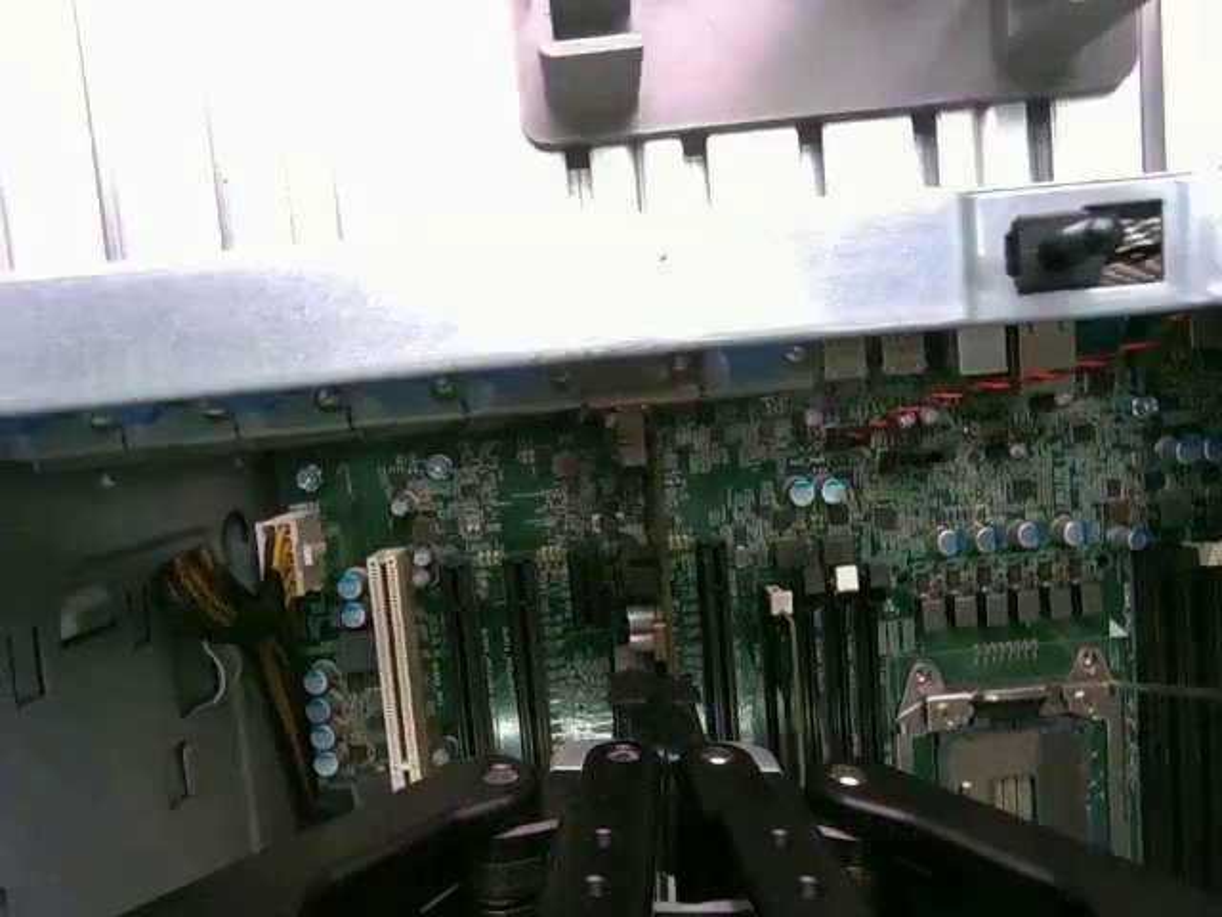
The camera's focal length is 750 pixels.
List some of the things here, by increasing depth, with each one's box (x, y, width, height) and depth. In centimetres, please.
1. gray plastic part: [516, 0, 626, 149]; 22.4 cm
2. white expansion slot: [367, 548, 63, 243]; 23.1 cm
3. black memory slot: [697, 543, 44, 198]; 23.5 cm
4. blue silver capacitor: [783, 476, 34, 32]; 23.5 cm
5. black memory slot: [502, 554, 50, 214]; 23.6 cm
6. blue silver capacitor: [813, 474, 35, 32]; 23.6 cm
7. blue silver capacitor: [336, 567, 31, 35]; 23.6 cm
8. blue silver capacitor: [1155, 434, 50, 32]; 23.6 cm
9. blue silver capacitor: [340, 602, 29, 28]; 23.7 cm
10. blue silver capacitor: [966, 525, 35, 29]; 23.7 cm
11. blue silver capacitor: [926, 527, 36, 31]; 23.8 cm
12. blue silver capacitor: [1052, 514, 36, 34]; 23.8 cm
13. blue silver capacitor: [1006, 520, 37, 30]; 23.8 cm
14. blue silver capacitor: [1107, 525, 44, 27]; 23.8 cm
15. blue silver capacitor: [302, 659, 38, 38]; 23.9 cm
16. blue silver capacitor: [309, 724, 29, 27]; 24.0 cm
17. black memory slot: [852, 594, 32, 168]; 24.2 cm
18. black memory slot: [819, 594, 34, 164]; 24.5 cm
19. green circuit board: [275, 348, 941, 508]; 24.5 cm
20. black memory slot: [441, 564, 54, 193]; 24.6 cm

